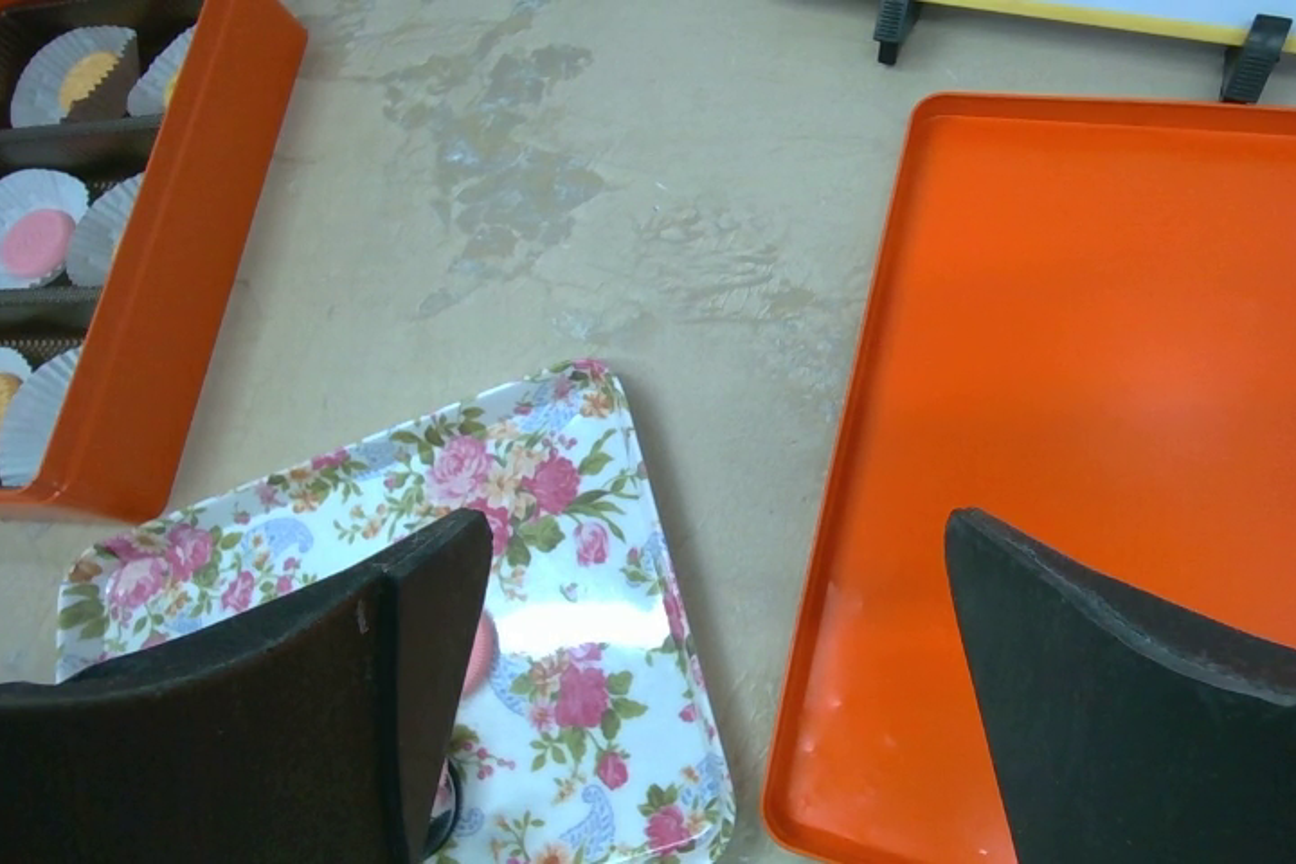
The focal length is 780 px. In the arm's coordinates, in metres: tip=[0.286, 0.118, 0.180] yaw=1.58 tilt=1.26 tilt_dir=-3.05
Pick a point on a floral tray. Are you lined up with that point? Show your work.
Floral tray: pixel (542, 522)
Spot straight below the gripper: (826, 629)
Gap right in the image ≈ -0.121 m
Gap up in the image ≈ 0.048 m
Image right, in the arm's axes = (cos(yaw), sin(yaw)) = (cos(1.58), sin(1.58)) = (-0.009, 1.000)
Image up, in the arm's axes = (-sin(yaw), cos(yaw)) = (-1.000, -0.009)
Move = gap right × image right + gap up × image up = -0.121 × (-0.009, 1.000) + 0.048 × (-1.000, -0.009) = (-0.047, -0.121) m
New position = tip + move = (0.286, 0.118) + (-0.047, -0.121) = (0.239, -0.003) m
Length of the move = √((-0.047)² + (-0.121)²) = 0.130 m
Lined up (within 0.02 m)? 0.130 ≥ 0.02, so no
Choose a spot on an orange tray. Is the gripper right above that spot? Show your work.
Orange tray: pixel (1170, 414)
Spot straight below the gripper: (826, 629)
Gap right in the image ≈ 0.137 m
Gap up in the image ≈ 0.076 m
Image right, in the arm's axes = (cos(yaw), sin(yaw)) = (cos(1.58), sin(1.58)) = (-0.009, 1.000)
Image up, in the arm's axes = (-sin(yaw), cos(yaw)) = (-1.000, -0.009)
Move = gap right × image right + gap up × image up = 0.137 × (-0.009, 1.000) + 0.076 × (-1.000, -0.009) = (-0.077, 0.136) m
New position = tip + move = (0.286, 0.118) + (-0.077, 0.136) = (0.209, 0.254) m
Length of the move = √((-0.077)² + 0.136²) = 0.156 m
Lined up (within 0.02 m)? 0.156 ≥ 0.02, so no
